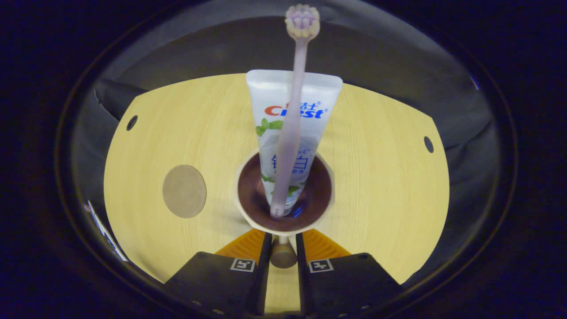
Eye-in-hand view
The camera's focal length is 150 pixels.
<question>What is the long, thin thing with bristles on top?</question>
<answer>A toothbrush</answer>
<question>How much distance separates the camera from the wooden desktop near 376,177? Report lengths in cm.</question>
<answer>Approximately 25.0 centimeters.</answer>
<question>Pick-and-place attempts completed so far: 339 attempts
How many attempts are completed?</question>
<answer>339 attempts have been completed so far.</answer>
<question>The point at 374,89: how much farther than the point at 386,219? Report lengths in cm.</question>
<answer>Approximately 7.0 centimeters.</answer>
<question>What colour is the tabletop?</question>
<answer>The tabletop is a light yellowish wood colour.</answer>
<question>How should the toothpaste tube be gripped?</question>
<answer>Gently, without squeezing it hard</answer>
